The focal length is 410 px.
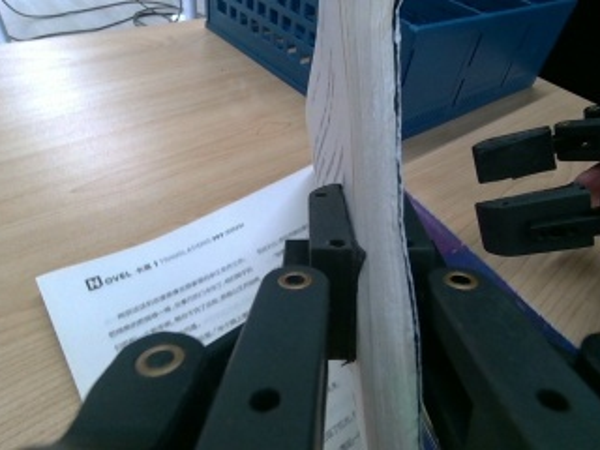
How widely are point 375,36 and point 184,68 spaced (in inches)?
12.65

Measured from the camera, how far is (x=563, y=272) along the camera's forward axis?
23.0 centimetres

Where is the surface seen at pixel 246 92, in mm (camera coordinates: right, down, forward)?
(-43, -109, 338)

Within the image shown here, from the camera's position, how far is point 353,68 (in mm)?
77

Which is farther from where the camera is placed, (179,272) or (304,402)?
(179,272)

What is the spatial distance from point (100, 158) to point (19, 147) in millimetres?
49

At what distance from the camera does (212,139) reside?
0.941 feet

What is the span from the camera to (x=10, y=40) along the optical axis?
4.829 feet

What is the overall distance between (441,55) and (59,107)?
0.269 m

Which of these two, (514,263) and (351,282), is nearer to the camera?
(351,282)

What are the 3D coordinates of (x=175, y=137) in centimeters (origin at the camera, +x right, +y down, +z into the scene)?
(-8.5, -6.0, 28.3)

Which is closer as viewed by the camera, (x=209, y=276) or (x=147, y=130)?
(x=209, y=276)

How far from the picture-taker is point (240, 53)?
1.281 ft

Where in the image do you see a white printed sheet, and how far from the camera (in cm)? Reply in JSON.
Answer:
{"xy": [214, 272], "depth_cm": 20.2}

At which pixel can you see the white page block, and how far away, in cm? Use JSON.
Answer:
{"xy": [362, 188], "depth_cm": 8.0}

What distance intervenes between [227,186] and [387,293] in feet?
0.635

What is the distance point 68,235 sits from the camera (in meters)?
0.214

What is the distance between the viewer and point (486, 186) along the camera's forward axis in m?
0.284

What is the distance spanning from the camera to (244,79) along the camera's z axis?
0.355m
